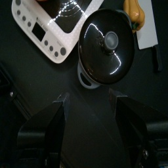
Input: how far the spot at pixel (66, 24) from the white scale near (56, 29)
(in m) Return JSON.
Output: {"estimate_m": 0.024}
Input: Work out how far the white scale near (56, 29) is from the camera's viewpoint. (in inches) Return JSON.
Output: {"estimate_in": 9.0}
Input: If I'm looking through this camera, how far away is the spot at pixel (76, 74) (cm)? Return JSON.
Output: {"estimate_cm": 25.8}
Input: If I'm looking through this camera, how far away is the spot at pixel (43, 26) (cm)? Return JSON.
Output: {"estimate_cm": 22.7}
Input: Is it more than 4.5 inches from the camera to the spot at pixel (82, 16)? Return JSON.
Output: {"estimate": true}
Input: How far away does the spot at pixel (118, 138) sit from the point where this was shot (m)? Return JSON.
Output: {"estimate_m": 0.273}
